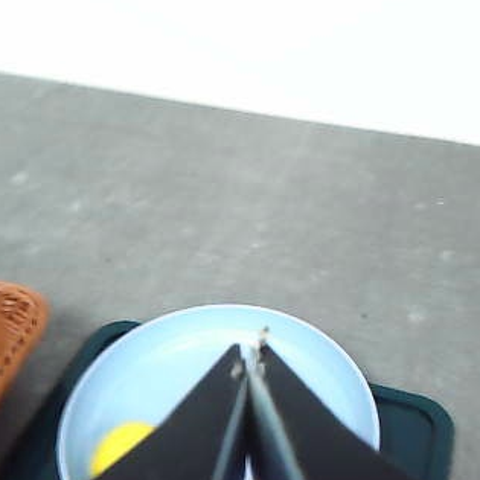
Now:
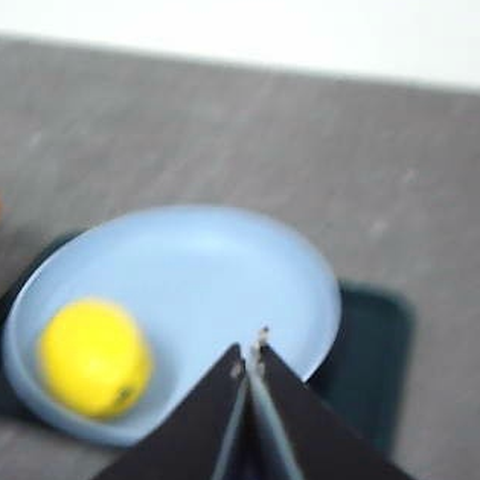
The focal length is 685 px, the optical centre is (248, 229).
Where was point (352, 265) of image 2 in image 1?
[390, 363]
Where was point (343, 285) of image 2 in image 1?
[378, 393]
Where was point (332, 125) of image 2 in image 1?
[368, 192]
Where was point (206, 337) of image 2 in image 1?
hidden
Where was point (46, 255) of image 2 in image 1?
[94, 351]
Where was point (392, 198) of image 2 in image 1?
[429, 282]
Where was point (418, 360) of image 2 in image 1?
[457, 477]
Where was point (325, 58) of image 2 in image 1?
[360, 114]
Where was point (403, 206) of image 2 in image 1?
[440, 292]
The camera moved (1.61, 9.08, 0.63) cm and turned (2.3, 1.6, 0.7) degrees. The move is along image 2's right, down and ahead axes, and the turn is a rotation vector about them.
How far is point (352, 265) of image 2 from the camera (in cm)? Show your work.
Match in image 1: (390, 363)
Lens distortion: small
With the camera's turn undone = (390, 363) rotated by (-2.3, -1.6, -0.7) degrees = (373, 389)
Disparity in y = 389 - 265 = 124 px
Pixels from centre = 389 - 229 = 160 px
Depth = (focal length * move down - pixels from centre * move ahead) / disparity = (685 * 9.08 - 160 * 0.63) / 124 = (6219.8 - 100.8) / 124 = 6119 / 124 = 49.3 cm
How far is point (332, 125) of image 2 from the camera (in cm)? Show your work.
Match in image 1: (368, 192)
Lens distortion: small
With the camera's turn undone = (368, 192) rotated by (-2.3, -1.6, -0.7) degrees = (348, 218)
Disparity in y = 218 - 125 = 93 px
Pixels from centre = 218 - 229 = -11 px
Depth = (focal length * move down - pixels from centre * move ahead) / disparity = (685 * 9.08 - (-11) * 0.63) / 93 = (6219.8 - (-6.93)) / 93 = 6226.73 / 93 = 67.0 cm
